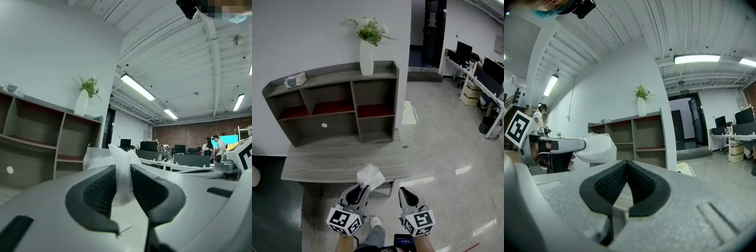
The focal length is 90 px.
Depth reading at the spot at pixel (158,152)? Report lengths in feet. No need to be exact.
8 ft
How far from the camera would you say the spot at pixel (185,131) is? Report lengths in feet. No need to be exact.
14 ft
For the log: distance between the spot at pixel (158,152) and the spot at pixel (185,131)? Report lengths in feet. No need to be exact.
9 ft
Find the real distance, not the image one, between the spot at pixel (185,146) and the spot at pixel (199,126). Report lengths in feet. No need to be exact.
4 ft
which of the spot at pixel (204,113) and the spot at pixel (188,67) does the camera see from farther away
the spot at pixel (204,113)
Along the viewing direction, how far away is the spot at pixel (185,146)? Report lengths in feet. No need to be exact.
13 ft
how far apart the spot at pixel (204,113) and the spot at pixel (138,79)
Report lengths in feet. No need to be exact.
12 ft
